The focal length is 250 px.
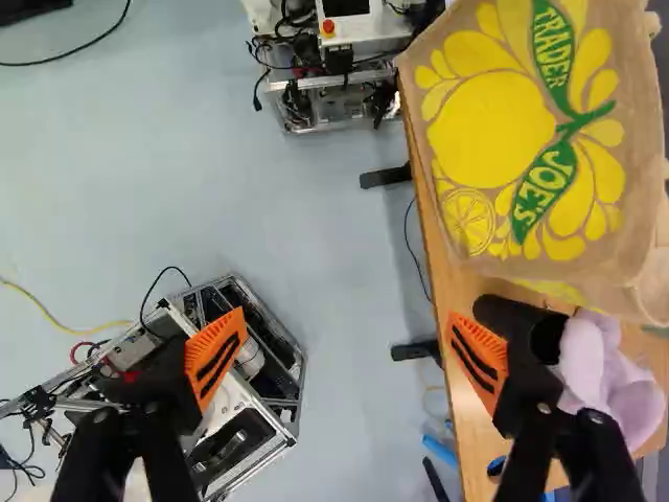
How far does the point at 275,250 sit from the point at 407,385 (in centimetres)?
95.1

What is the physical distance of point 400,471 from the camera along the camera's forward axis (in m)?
1.35

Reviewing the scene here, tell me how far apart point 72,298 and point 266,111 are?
1237 millimetres

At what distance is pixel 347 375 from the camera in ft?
4.15

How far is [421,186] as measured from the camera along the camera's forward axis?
52.1 cm

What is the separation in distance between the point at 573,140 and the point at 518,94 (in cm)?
9.8

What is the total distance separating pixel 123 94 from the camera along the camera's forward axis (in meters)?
1.06

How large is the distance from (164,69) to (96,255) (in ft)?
2.89

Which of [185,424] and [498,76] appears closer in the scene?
[185,424]

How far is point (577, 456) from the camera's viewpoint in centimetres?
9.8

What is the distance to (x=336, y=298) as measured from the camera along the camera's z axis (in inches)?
47.92

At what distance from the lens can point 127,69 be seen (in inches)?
41.30

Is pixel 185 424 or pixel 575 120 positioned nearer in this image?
pixel 185 424

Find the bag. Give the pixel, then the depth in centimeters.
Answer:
(522, 137), 35.4 centimeters

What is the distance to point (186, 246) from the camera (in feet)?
3.76

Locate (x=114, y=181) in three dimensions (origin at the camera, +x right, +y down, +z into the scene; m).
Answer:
(-1.024, -0.353, 1.091)

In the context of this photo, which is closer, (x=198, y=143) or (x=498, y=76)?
(x=498, y=76)

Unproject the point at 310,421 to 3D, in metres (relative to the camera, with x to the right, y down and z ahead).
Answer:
(-0.177, 0.827, 1.285)
